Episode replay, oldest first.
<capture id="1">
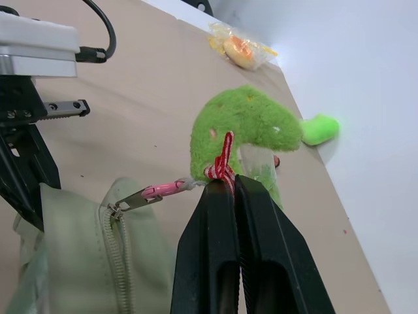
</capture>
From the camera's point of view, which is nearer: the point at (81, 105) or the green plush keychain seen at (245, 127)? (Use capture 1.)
green plush keychain seen at (245, 127)

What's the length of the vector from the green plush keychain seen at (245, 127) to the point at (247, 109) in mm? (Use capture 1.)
9

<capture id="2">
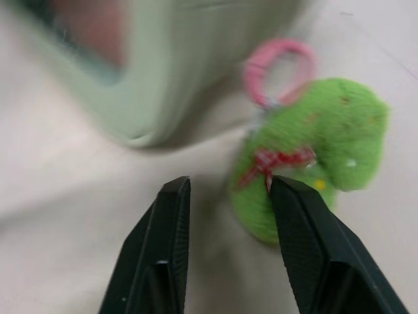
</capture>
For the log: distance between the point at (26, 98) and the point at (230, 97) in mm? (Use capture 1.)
126

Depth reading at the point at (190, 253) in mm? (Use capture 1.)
63

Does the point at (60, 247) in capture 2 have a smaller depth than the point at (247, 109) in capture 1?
yes

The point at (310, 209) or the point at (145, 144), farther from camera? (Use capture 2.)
point at (145, 144)

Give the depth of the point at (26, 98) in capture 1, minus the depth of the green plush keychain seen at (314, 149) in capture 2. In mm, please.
54

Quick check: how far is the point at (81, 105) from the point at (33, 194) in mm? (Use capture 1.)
84

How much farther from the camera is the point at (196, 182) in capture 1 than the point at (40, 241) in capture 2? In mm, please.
26

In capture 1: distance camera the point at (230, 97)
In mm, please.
121

